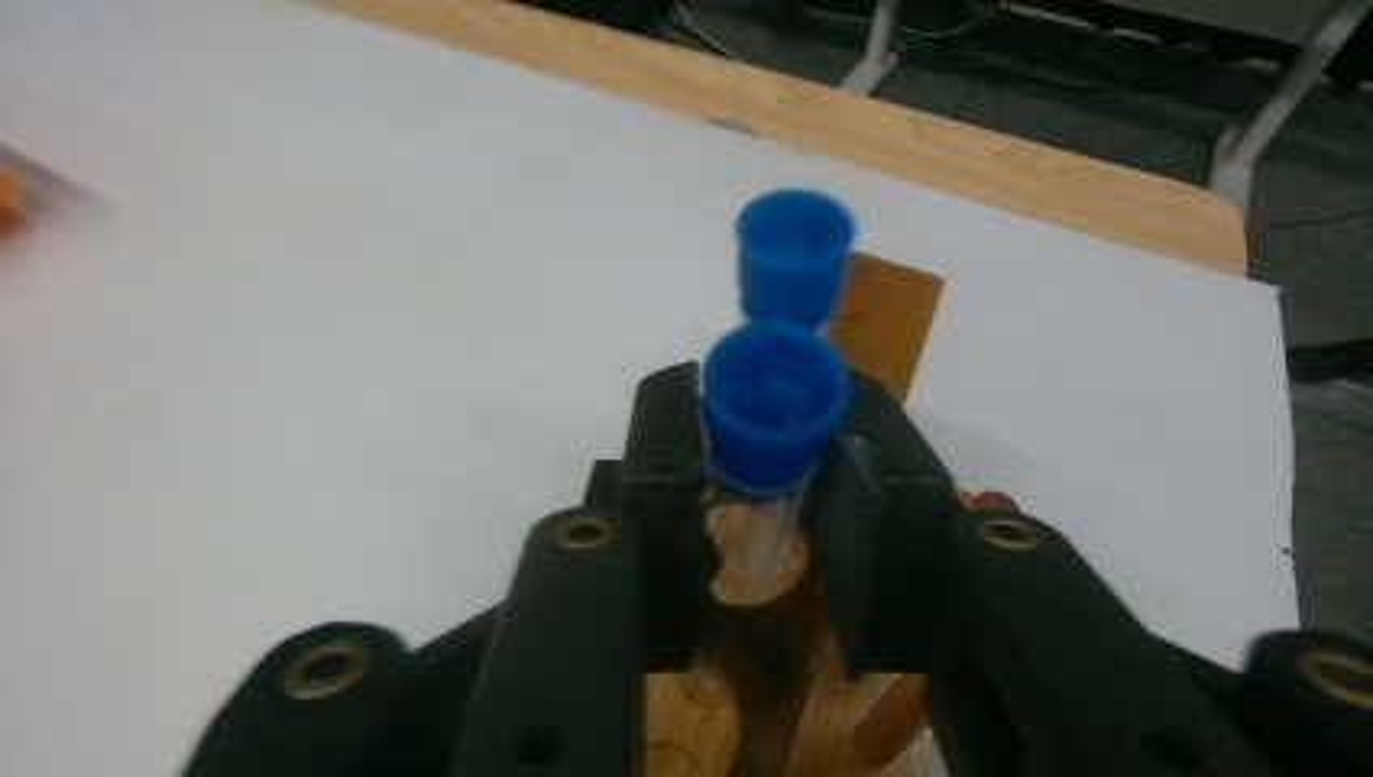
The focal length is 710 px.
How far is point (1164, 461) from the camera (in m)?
0.222
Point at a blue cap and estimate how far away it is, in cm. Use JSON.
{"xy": [775, 396], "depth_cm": 8.7}
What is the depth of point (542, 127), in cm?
33.3
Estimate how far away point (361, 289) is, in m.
0.264
